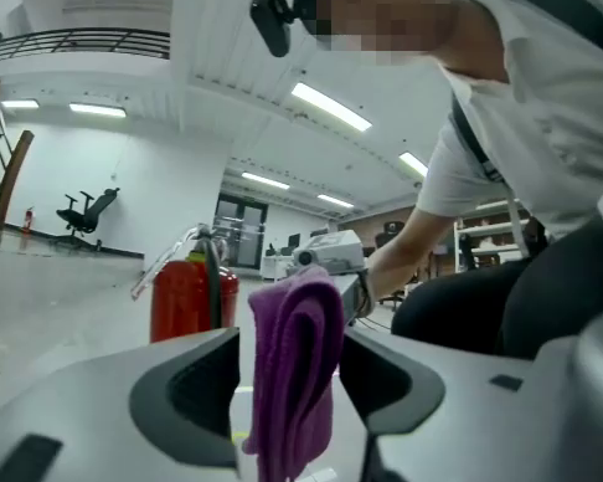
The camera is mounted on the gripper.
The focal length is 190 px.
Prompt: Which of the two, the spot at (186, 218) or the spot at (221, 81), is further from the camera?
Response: spot at (186, 218)

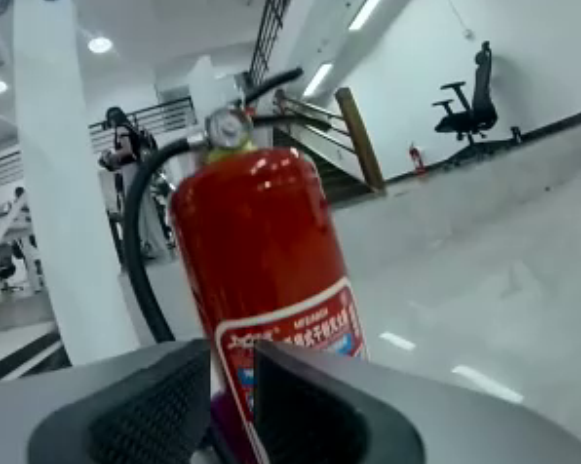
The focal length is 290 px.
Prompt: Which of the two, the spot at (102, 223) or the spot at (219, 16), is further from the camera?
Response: spot at (219, 16)

